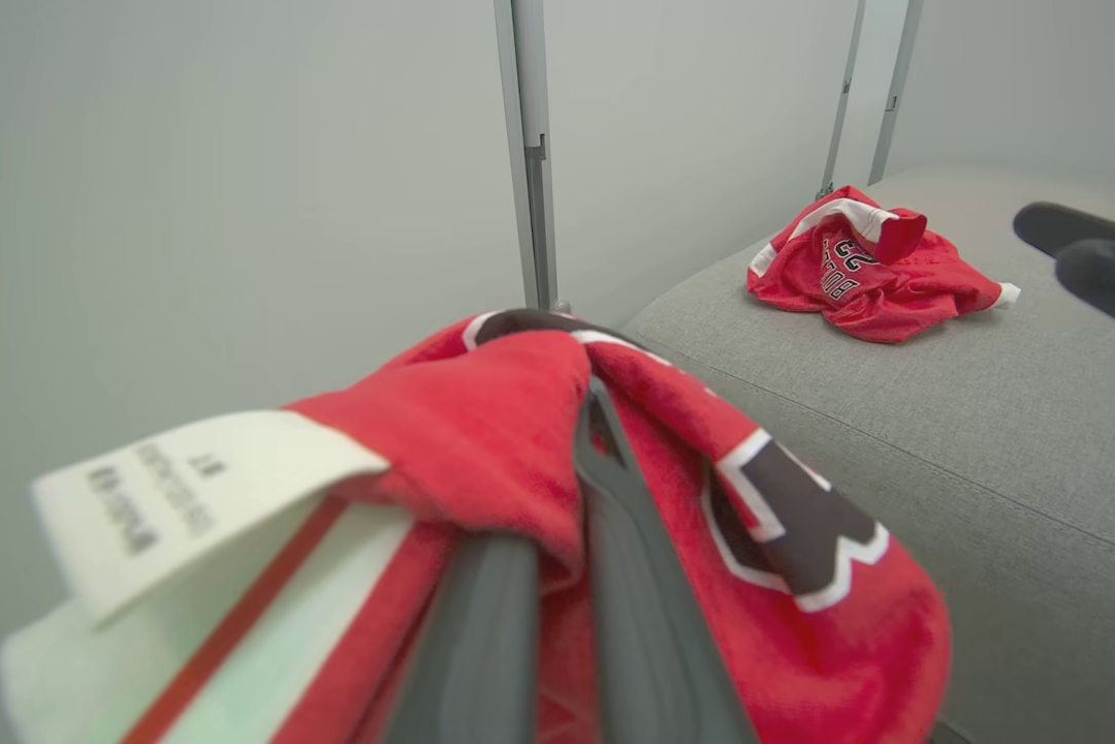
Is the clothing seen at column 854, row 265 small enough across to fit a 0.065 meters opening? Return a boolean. false
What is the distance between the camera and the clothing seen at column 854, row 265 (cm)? 46.0 centimeters.
